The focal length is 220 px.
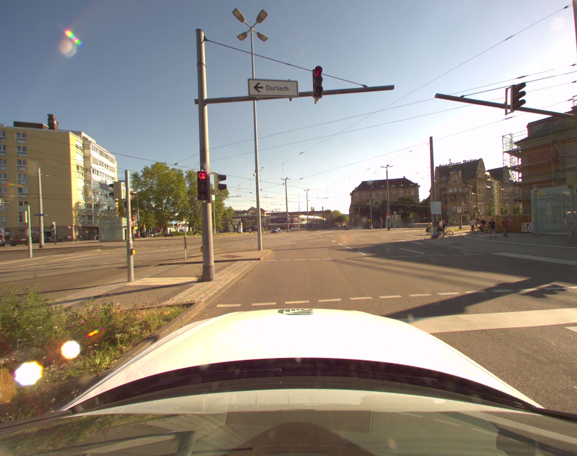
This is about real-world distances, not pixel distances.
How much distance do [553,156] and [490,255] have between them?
2569cm

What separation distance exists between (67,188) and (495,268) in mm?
66407

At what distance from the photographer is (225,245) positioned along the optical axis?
21.2 meters

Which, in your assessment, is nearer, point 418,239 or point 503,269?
point 503,269

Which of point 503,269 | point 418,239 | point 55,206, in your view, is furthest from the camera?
point 55,206

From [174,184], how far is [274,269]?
54747 millimetres

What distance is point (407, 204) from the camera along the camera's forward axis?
2956 inches

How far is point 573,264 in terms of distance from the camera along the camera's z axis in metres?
8.05

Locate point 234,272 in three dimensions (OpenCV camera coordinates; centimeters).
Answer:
(-200, 157, 745)

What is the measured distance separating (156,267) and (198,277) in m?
4.33

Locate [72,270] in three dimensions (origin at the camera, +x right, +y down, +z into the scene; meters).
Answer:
(-9.46, 1.85, 9.28)

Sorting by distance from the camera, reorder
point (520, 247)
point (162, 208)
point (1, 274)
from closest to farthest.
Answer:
point (1, 274), point (520, 247), point (162, 208)

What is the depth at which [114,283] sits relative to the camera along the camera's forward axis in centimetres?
668

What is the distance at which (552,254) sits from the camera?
33.4ft

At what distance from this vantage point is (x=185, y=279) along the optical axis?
676 cm

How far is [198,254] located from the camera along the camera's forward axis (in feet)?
44.9

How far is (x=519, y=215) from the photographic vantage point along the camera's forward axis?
79.5 ft

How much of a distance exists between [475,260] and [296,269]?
8069mm

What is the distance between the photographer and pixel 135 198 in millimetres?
50341

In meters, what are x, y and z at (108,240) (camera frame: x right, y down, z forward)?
(-32.09, 2.31, 37.67)

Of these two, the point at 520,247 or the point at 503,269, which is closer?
the point at 503,269

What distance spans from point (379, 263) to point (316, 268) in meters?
2.97
